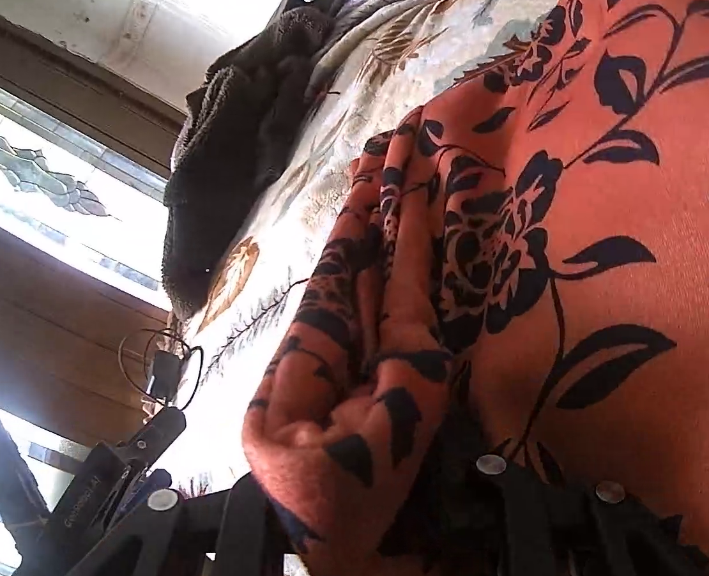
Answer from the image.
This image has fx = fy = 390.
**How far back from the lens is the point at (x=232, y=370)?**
37.2 cm

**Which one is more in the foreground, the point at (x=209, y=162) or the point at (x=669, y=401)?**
The point at (x=669, y=401)

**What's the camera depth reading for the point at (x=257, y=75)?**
57.4 cm

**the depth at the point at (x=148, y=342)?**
94.7 cm

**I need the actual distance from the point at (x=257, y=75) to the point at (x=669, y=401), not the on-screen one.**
67.7 cm

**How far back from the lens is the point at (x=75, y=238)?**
86.8 cm

